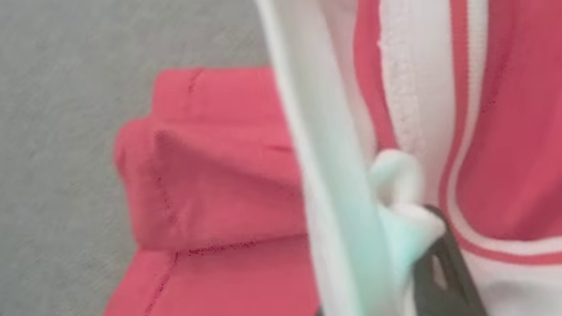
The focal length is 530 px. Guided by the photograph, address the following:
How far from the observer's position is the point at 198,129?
0.185 m

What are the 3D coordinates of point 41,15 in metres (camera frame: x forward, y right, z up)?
(0.304, -0.120, 0.073)

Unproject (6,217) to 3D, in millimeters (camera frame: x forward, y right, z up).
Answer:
(270, -123, -28)

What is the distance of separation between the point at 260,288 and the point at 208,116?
0.063 metres

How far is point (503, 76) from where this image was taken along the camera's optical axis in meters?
0.145

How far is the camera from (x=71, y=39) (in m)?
0.282

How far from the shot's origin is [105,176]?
0.241 m

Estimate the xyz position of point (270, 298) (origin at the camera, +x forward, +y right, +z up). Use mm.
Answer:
(173, -3, -45)

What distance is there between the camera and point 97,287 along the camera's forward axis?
230mm

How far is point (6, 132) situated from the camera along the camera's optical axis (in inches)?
11.32

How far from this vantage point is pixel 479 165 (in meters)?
0.140

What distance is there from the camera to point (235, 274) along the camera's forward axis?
0.182 m

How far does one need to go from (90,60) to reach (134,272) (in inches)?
4.51

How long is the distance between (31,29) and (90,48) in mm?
52

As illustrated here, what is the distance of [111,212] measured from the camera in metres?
0.234

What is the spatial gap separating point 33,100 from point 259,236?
0.534ft

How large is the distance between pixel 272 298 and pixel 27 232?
0.140 meters
